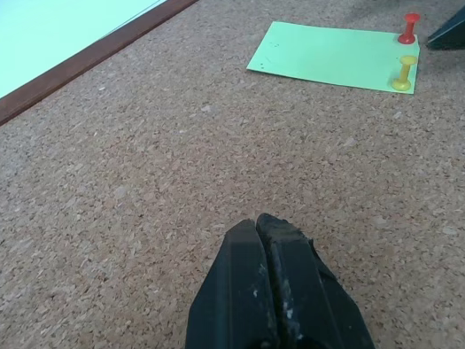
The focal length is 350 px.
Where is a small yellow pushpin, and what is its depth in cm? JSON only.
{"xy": [401, 83], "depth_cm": 14.8}
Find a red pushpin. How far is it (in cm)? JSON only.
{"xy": [407, 38], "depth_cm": 16.8}
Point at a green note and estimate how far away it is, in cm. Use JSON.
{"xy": [360, 58], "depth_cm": 16.5}
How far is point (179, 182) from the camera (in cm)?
12.6
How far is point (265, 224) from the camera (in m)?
0.097
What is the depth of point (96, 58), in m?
0.190
